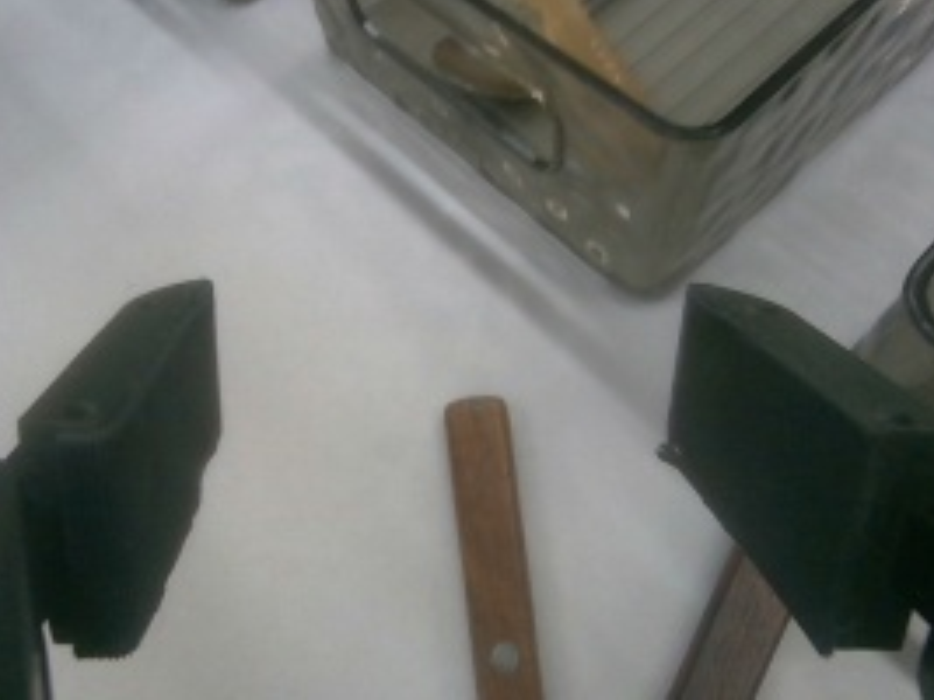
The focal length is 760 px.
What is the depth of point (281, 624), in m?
0.189
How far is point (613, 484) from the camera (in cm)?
19.0
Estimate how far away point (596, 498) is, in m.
0.190
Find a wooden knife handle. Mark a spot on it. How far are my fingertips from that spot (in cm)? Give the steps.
Where the fingertips would meet: at (437, 326), depth ~ 11.2 cm
Wooden knife handle: at (477, 428), depth ~ 19.3 cm
Forward = object depth - fingertip depth = 19.3 - 11.2 = 8.1 cm
Right of the fingertips ~ 1.6 cm
Down from the fingertips ~ 3.1 cm
Straight-line distance = sqrt(forward**2 + right**2 + down**2) = sqrt(8.1**2 + 1.6**2 + 3.1**2) = 8.8 cm
